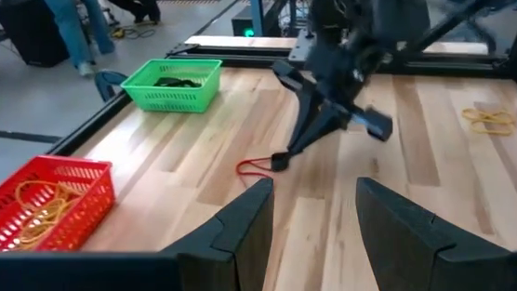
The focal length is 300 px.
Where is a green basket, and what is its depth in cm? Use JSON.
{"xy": [155, 99], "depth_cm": 52.6}
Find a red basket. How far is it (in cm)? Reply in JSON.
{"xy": [83, 175], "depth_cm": 37.3}
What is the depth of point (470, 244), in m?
0.061
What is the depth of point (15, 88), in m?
2.601
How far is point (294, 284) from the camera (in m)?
0.292
